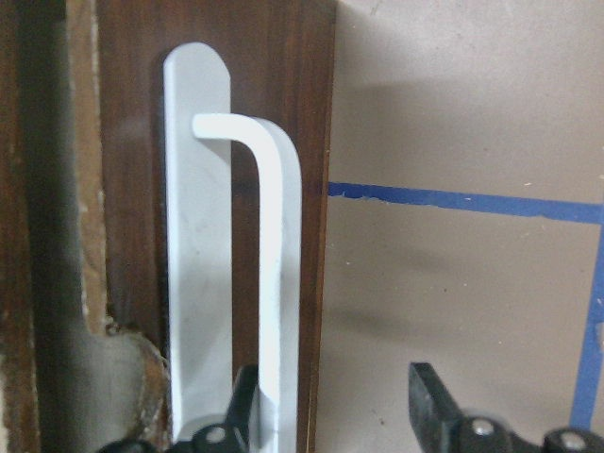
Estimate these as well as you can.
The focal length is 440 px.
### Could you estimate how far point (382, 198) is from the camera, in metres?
approx. 0.278 m

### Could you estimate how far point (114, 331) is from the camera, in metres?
approx. 0.134 m

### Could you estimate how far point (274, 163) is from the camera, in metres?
approx. 0.137 m

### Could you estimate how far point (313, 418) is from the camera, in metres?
approx. 0.320 m

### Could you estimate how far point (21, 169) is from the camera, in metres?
approx. 0.126 m

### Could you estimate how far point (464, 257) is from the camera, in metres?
approx. 0.257 m

